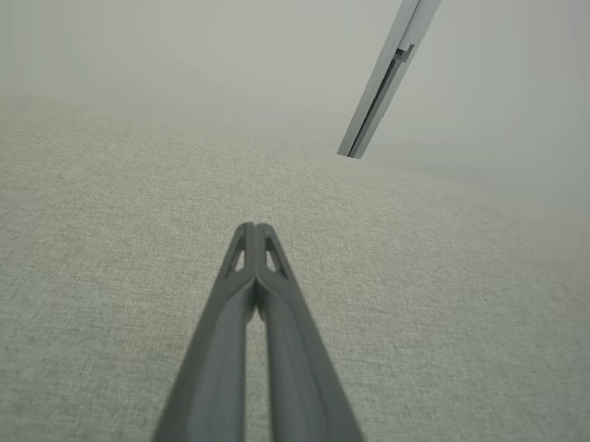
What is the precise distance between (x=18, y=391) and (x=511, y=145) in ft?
3.097

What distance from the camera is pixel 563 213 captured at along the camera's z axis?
49.9 centimetres

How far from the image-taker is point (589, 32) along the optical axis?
60.9 centimetres

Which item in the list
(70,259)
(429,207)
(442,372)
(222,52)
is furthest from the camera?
(222,52)

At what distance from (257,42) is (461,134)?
513mm

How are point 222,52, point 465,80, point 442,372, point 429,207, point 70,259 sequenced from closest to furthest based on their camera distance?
1. point 70,259
2. point 442,372
3. point 429,207
4. point 222,52
5. point 465,80

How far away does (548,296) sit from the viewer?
0.282 metres

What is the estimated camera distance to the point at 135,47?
1.817 feet

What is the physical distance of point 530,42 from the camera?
616mm

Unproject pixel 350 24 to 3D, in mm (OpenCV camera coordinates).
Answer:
(107, -377, 569)

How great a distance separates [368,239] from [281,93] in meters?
0.479

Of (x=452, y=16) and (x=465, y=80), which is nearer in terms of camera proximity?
(x=452, y=16)

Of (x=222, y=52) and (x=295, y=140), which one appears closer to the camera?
(x=222, y=52)

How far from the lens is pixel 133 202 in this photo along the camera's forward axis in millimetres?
219

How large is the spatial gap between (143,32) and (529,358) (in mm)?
727

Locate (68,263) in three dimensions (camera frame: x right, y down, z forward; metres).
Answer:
(-0.134, 0.025, 0.164)

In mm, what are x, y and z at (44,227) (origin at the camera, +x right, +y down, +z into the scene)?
(-163, 4, 177)

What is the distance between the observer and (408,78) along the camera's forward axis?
25.55 inches

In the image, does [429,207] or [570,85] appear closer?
[429,207]

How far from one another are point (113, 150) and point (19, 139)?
8.3 cm

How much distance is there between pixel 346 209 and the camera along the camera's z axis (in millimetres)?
298

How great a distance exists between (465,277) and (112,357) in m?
0.264

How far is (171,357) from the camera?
0.480 ft
